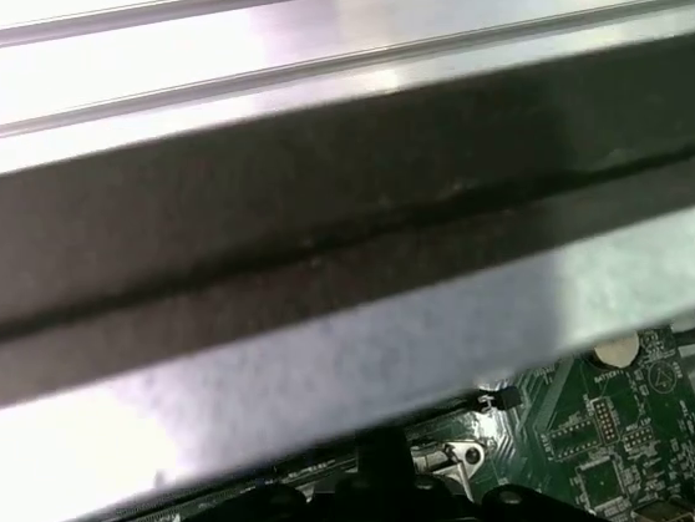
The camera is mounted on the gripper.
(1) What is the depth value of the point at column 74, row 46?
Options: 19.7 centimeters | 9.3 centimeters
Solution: 19.7 centimeters
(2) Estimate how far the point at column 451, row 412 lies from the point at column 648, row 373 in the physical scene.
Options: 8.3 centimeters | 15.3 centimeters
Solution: 8.3 centimeters
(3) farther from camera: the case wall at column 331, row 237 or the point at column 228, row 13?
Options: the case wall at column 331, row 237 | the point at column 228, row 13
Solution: the point at column 228, row 13
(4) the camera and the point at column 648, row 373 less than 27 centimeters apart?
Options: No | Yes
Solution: Yes
